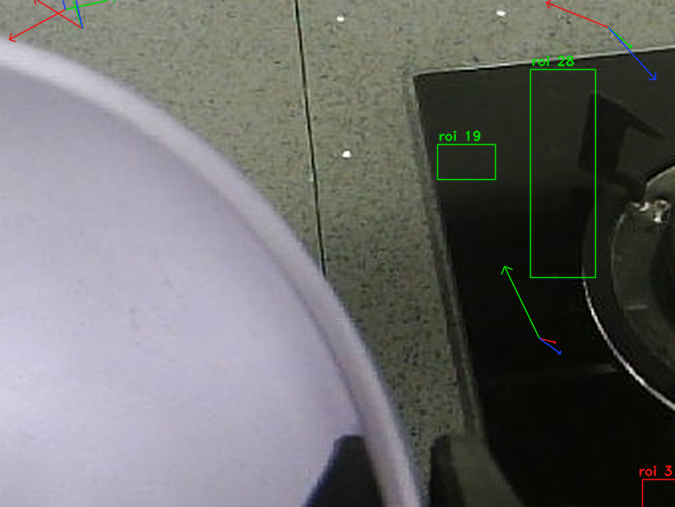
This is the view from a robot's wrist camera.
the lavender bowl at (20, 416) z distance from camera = 183 mm
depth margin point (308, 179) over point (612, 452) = 113 mm
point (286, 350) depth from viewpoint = 151 mm
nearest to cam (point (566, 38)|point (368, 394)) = Point (368, 394)
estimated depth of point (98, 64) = 576 mm
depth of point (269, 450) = 160 mm
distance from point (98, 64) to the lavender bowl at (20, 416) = 423 mm
